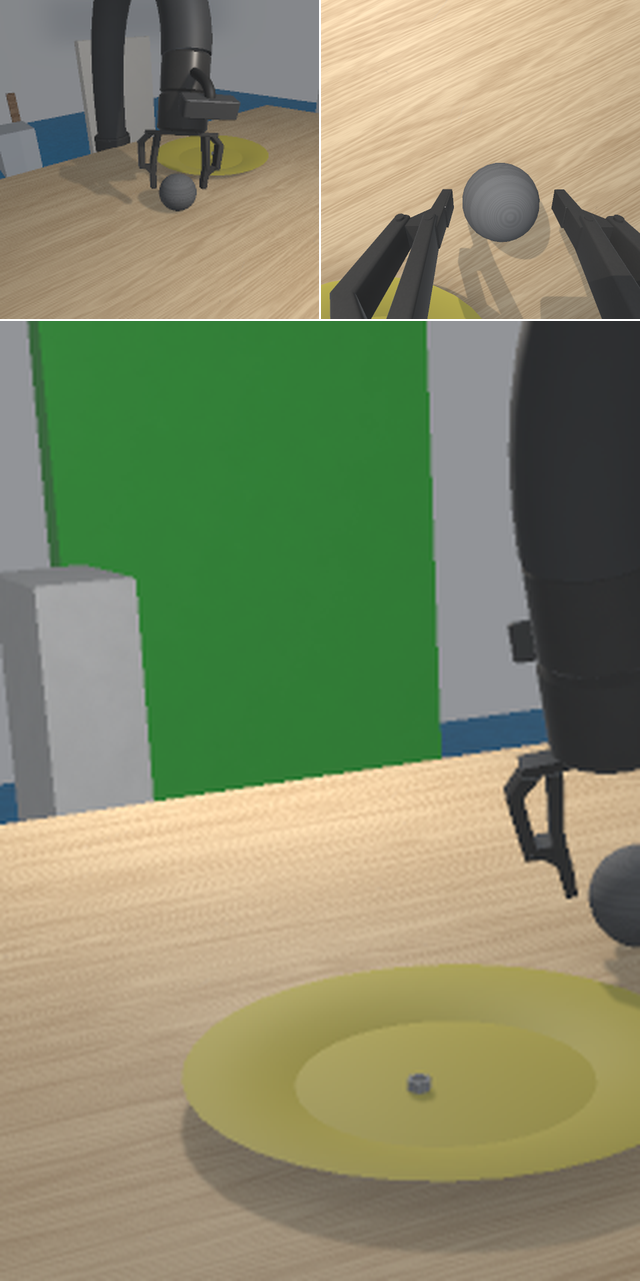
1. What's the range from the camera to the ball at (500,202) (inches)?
4.1
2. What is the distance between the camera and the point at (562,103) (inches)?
6.2
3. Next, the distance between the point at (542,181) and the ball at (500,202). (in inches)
3.0
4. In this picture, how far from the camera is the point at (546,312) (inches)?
7.3
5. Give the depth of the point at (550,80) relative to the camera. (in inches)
6.0
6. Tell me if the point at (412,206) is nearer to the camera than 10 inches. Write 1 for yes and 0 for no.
1
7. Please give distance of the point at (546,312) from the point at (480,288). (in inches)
3.2
